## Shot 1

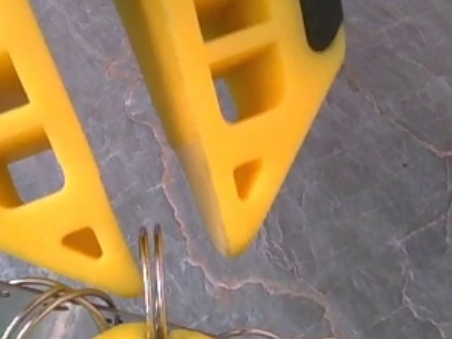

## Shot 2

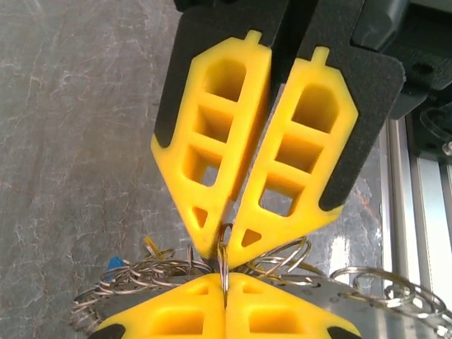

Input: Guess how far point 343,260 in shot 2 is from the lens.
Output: about 10 inches
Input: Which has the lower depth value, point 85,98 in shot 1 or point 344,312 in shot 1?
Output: point 344,312 in shot 1
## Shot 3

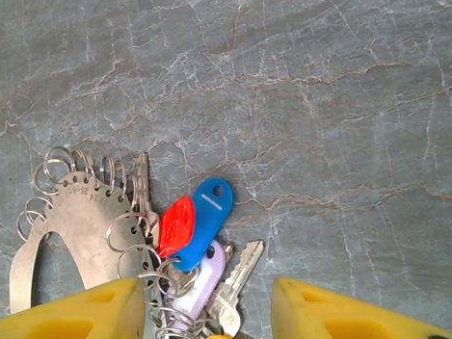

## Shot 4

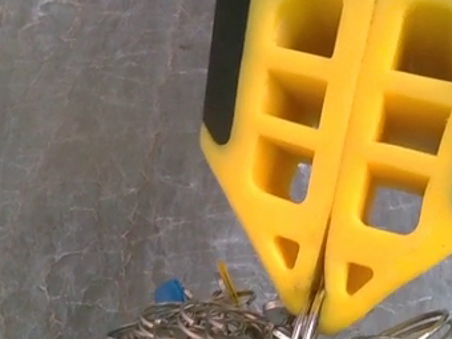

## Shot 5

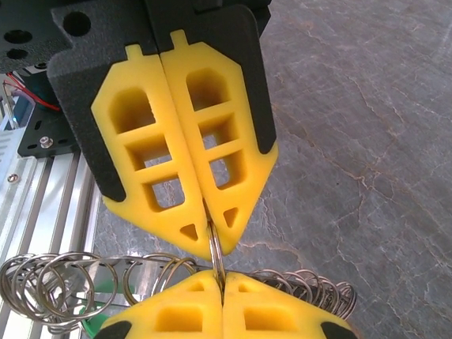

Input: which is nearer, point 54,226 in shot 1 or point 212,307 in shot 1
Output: point 54,226 in shot 1
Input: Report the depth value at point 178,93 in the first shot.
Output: about 4 inches
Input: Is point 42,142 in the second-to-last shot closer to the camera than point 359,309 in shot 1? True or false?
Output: false
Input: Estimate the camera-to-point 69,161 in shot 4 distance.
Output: about 11 inches
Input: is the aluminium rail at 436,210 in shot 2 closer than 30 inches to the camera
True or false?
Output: true
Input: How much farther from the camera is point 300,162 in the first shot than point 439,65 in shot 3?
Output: 5 inches
